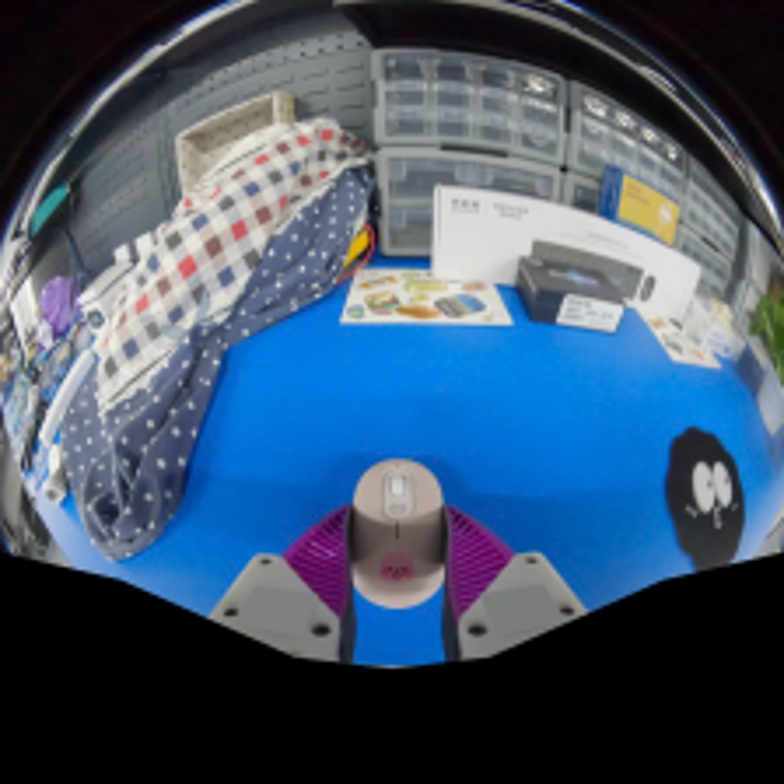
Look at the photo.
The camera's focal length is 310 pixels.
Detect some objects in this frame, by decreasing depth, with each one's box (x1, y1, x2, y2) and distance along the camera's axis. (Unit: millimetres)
- sticker sheet: [340, 270, 511, 326], 404 mm
- white product box: [430, 186, 700, 322], 372 mm
- clear plastic drawer organizer: [374, 147, 564, 256], 371 mm
- clear plastic drawer organizer: [564, 172, 602, 214], 334 mm
- black box: [518, 256, 623, 332], 325 mm
- checkered cloth: [98, 119, 368, 416], 262 mm
- purple object: [444, 508, 514, 620], 104 mm
- purple object: [284, 508, 354, 616], 101 mm

